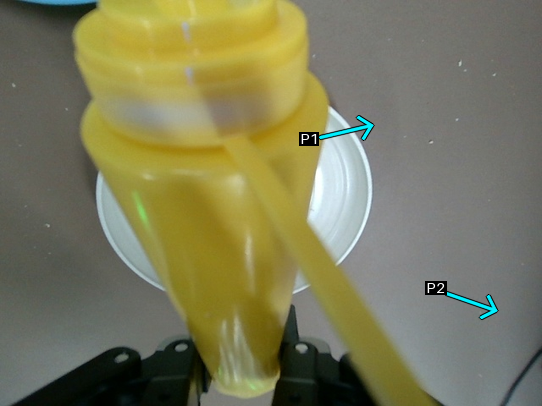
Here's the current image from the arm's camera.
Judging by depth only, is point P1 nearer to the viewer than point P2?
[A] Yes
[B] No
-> [A]
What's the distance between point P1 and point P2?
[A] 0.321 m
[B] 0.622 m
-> [A]
